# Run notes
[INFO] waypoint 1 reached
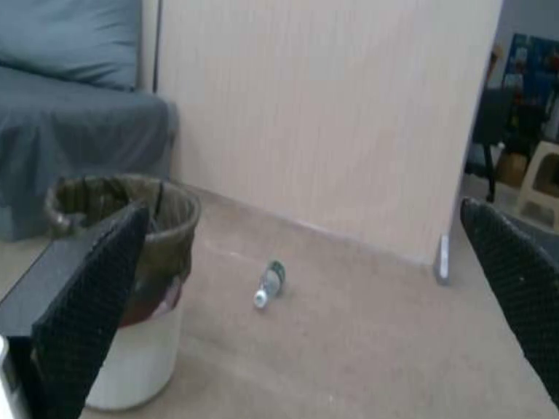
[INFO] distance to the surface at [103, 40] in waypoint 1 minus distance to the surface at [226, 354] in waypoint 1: 0.69 meters
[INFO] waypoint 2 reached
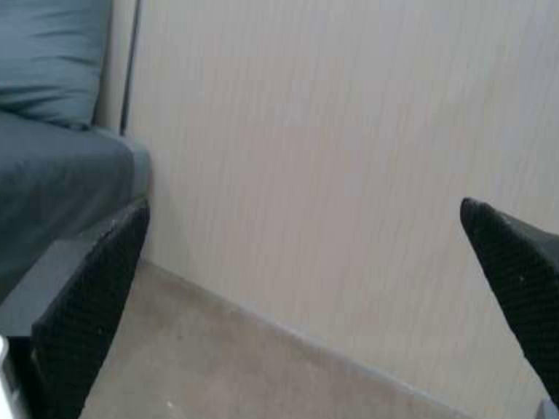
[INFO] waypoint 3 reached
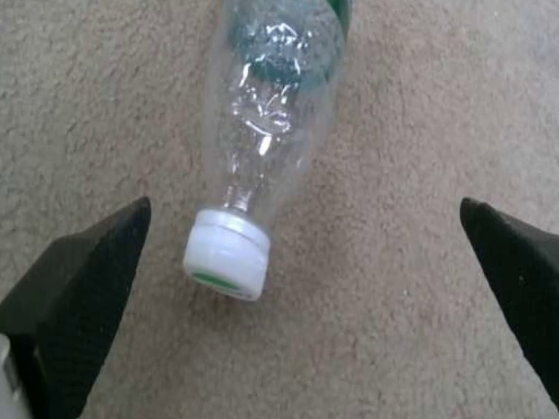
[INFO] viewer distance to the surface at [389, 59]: 0.22 meters
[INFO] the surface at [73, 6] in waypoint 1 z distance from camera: 1.49 meters
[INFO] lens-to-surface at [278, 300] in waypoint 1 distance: 1.03 meters
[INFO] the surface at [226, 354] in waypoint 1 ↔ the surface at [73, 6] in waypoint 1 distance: 1.37 meters
